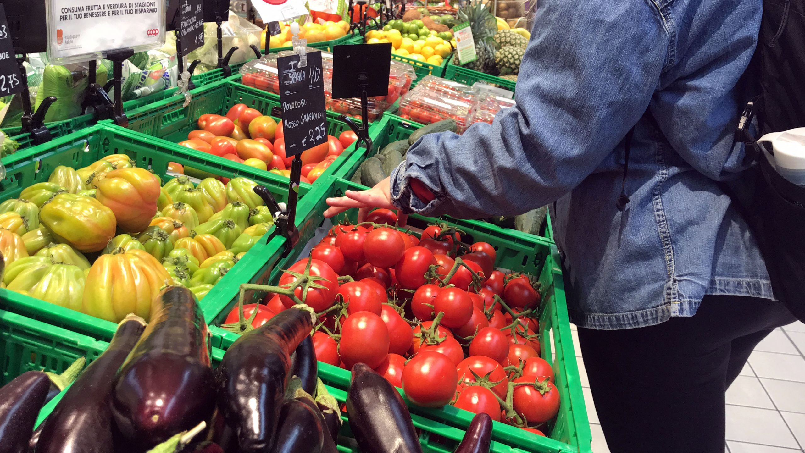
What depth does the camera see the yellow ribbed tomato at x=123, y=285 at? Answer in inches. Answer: 31.6
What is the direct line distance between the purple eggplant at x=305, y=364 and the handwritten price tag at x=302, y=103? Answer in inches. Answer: 15.8
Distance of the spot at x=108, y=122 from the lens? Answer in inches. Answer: 47.5
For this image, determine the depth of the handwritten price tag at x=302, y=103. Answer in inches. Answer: 36.5
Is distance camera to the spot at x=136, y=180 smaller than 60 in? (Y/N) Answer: Y
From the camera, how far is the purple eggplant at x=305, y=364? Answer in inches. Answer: 26.2
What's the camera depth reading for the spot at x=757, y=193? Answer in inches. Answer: 30.9
